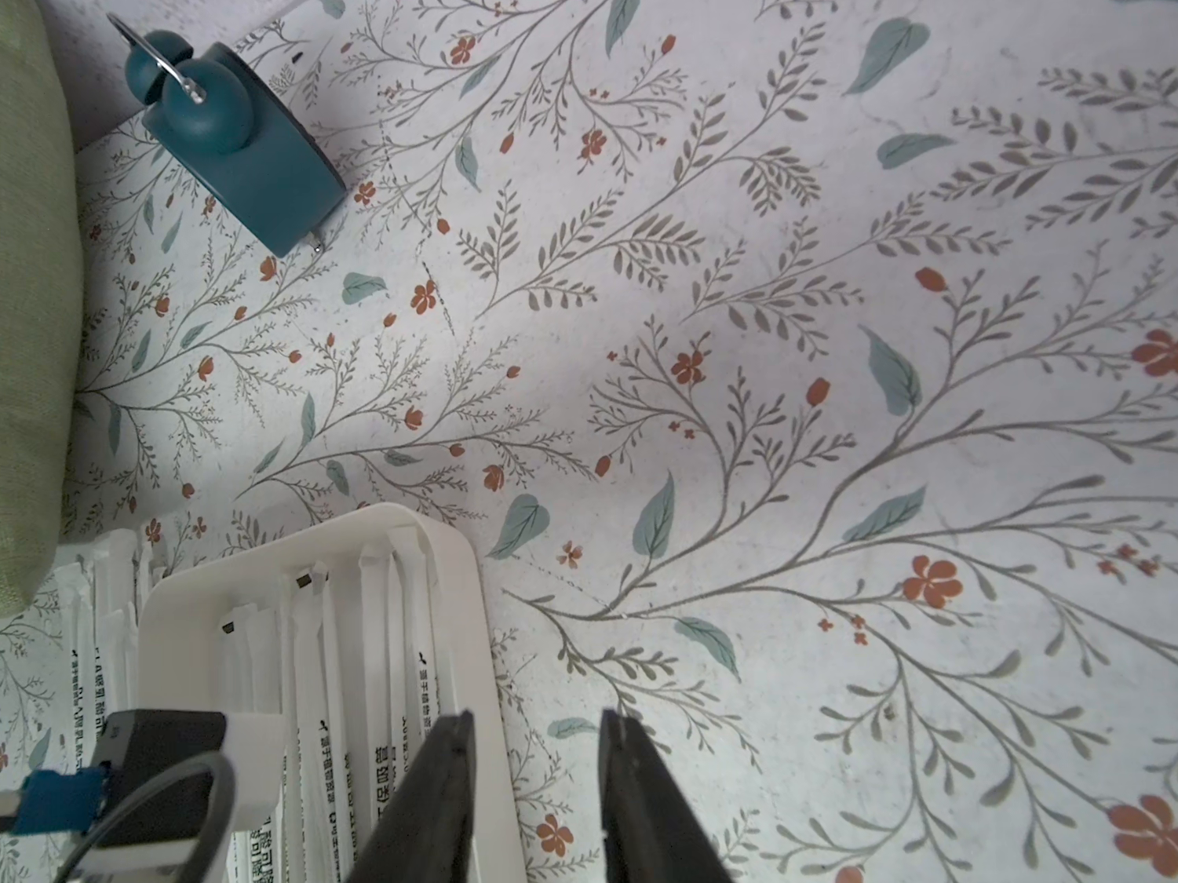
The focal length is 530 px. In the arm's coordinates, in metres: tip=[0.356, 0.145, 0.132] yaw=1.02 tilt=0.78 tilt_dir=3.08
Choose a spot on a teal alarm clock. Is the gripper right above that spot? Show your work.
Teal alarm clock: pixel (245, 152)
Going straight down, the gripper lands at: (672, 655)
Offset right in the picture ~ -0.180 m
Offset up in the picture ~ 0.215 m
Picture right, in the arm's axes = (cos(yaw), sin(yaw)) = (cos(1.02), sin(1.02)) = (0.523, 0.852)
Picture up, in the arm's axes = (-sin(yaw), cos(yaw)) = (-0.852, 0.523)
Move = offset right * picture right + offset up * picture up = -0.180 * (0.523, 0.852) + 0.215 * (-0.852, 0.523) = (-0.277, -0.041) m
Goal = tip + move = (0.356, 0.145) + (-0.277, -0.041) = (0.079, 0.104) m
Length of the move = sqrt((-0.277)**2 + (-0.041)**2) = 0.280 m
Lined up (within 0.02 m)? 0.280 >= 0.02, so no
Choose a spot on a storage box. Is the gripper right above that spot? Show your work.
Storage box: pixel (308, 552)
Going straight down, the gripper lands at: (672, 655)
Offset right in the picture ~ -0.172 m
Offset up in the picture ~ 0.037 m
Picture right, in the arm's axes = (cos(yaw), sin(yaw)) = (cos(1.02), sin(1.02)) = (0.523, 0.852)
Picture up, in the arm's axes = (-sin(yaw), cos(yaw)) = (-0.852, 0.523)
Move = offset right * picture right + offset up * picture up = -0.172 * (0.523, 0.852) + 0.037 * (-0.852, 0.523) = (-0.121, -0.127) m
Goal = tip + move = (0.356, 0.145) + (-0.121, -0.127) = (0.235, 0.018) m
Length of the move = sqrt((-0.121)**2 + (-0.127)**2) = 0.175 m
Lined up (within 0.02 m)? 0.175 >= 0.02, so no
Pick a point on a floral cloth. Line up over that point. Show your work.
Floral cloth: pixel (846, 397)
Going straight down, the gripper lands at: (672, 655)
Offset right in the picture ~ 0.067 m
Offset up in the picture ~ 0.087 m
Picture right, in the arm's axes = (cos(yaw), sin(yaw)) = (cos(1.02), sin(1.02)) = (0.523, 0.852)
Picture up, in the arm's axes = (-sin(yaw), cos(yaw)) = (-0.852, 0.523)
Move = offset right * picture right + offset up * picture up = 0.067 * (0.523, 0.852) + 0.087 * (-0.852, 0.523) = (-0.039, 0.103) m
Goal = tip + move = (0.356, 0.145) + (-0.039, 0.103) = (0.317, 0.248) m
Length of the move = sqrt((-0.039)**2 + 0.103**2) = 0.110 m
Lined up to begin with (within 0.02 m)? 0.110 >= 0.02, so no
